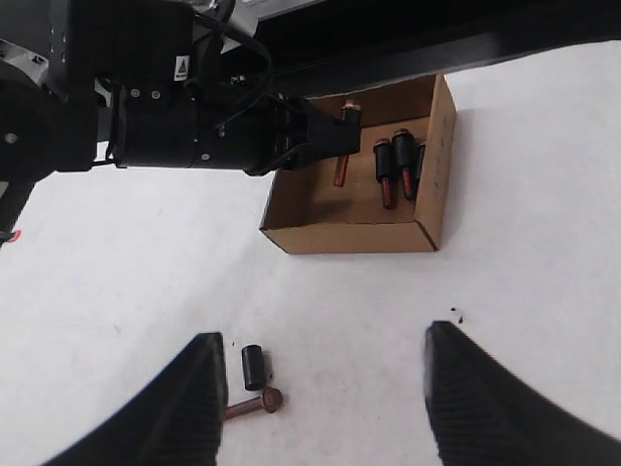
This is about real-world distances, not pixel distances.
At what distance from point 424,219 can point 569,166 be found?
120 mm

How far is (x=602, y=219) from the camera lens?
347 millimetres

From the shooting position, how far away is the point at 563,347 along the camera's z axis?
0.323 meters

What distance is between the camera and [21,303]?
25.64 inches

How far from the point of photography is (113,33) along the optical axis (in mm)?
281

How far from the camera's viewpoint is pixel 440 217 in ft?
1.322

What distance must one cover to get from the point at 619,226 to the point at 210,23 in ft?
0.997

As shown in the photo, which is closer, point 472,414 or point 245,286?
point 472,414

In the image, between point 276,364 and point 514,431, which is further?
point 276,364

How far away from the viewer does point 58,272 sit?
0.645 metres

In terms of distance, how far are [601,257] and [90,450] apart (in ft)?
1.143

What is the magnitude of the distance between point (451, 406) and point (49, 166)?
0.915 ft

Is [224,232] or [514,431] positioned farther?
[224,232]

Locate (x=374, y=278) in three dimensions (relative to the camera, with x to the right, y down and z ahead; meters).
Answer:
(0.054, 0.039, 0.417)

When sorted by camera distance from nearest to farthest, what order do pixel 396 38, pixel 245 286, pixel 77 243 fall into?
pixel 245 286 < pixel 396 38 < pixel 77 243

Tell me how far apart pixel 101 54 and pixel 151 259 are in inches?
12.62

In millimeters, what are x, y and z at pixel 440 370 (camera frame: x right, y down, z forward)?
(26, 28, 102)

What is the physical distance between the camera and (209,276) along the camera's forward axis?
0.512 meters

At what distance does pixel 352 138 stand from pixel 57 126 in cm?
21.4

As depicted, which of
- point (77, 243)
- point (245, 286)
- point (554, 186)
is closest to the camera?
point (554, 186)

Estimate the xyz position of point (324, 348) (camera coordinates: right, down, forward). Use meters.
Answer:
(0.011, 0.094, 0.409)

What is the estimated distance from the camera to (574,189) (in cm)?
36.8

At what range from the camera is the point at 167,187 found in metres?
0.627
